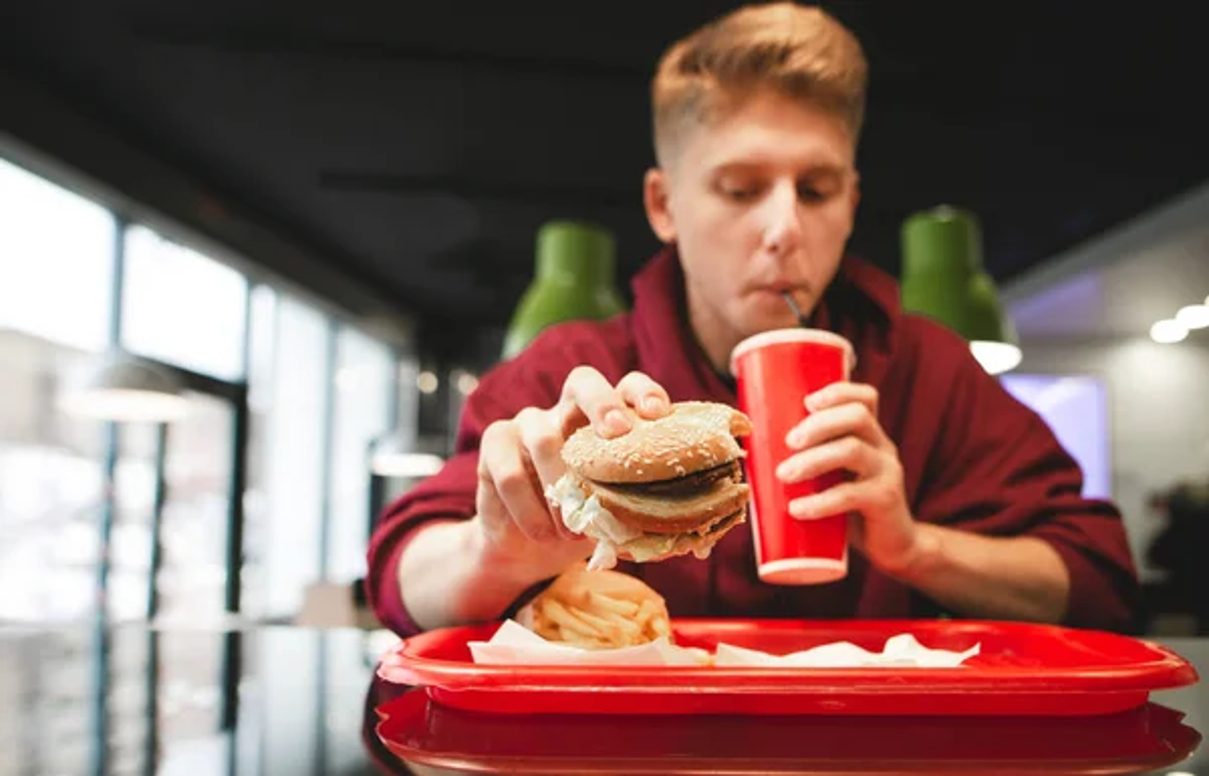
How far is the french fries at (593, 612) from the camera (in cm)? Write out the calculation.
Endpoints: (520, 609), (671, 639)
True size ~ 15.9 cm
Size in the image = sqrt((671 - 520)**2 + (639 - 609)**2) = 154 px
Focal length ~ 1010 px
Depth = focal length * true size / size in the image = 1010 * 15.9 / 154 = 104.3 cm
